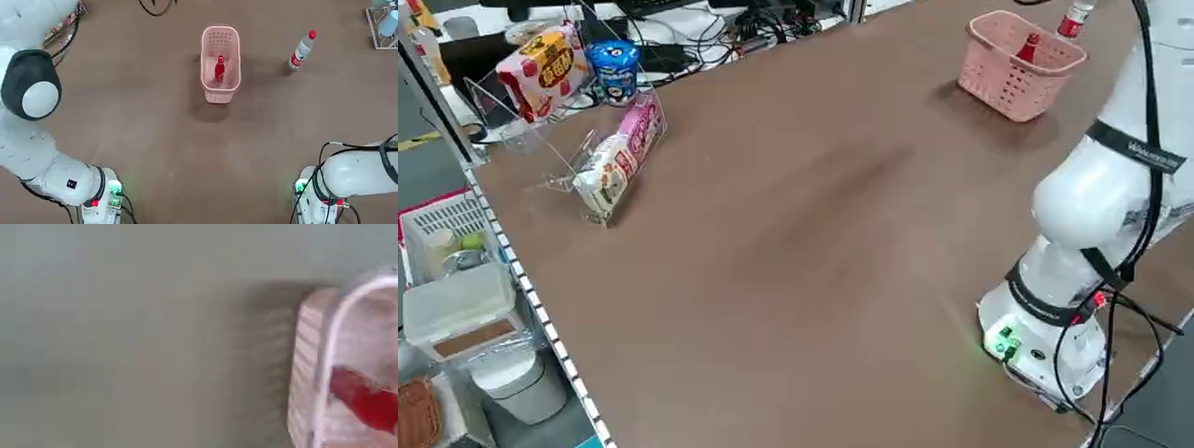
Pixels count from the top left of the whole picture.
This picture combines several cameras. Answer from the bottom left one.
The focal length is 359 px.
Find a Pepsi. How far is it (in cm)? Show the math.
Pixel: (377, 409)
Endpoints: (369, 427), (390, 391)
Size in the image = √((390 - 369)² + (427 - 391)²) = 42 px
Actual size ≈ 4.9 cm
Distance = focal length · actual size / size in the image = 359 · 4.9 / 42 = 41.9 cm
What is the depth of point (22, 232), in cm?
47.9
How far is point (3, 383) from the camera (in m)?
0.522
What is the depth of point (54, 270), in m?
0.490
